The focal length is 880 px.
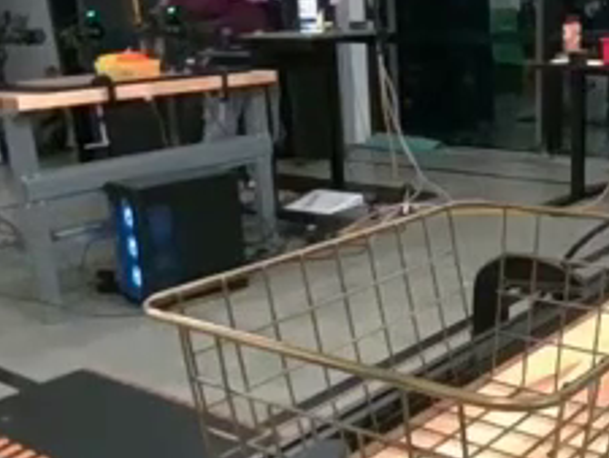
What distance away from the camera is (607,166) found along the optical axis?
13.619ft

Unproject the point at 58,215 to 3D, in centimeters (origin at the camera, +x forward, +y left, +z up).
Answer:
(374.7, 96.2, 4.1)

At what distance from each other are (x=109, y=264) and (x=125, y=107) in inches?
26.03

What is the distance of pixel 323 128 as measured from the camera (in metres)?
4.574

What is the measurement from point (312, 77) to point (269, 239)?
1.140 m

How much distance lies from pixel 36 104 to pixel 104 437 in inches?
42.18

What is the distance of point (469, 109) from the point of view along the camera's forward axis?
493.4 cm

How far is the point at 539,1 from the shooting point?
432.8 centimetres

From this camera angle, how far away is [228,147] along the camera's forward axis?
11.905 feet

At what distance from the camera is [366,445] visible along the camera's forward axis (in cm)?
51.7

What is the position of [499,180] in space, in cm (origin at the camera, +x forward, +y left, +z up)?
(424.2, -95.3, 23.9)

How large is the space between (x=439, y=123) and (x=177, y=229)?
2.092m

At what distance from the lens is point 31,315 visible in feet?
11.359

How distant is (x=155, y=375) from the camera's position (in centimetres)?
277.4

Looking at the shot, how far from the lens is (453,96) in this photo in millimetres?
4961

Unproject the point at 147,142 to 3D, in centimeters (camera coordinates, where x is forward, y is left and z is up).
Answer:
(375.0, 61.1, 33.7)
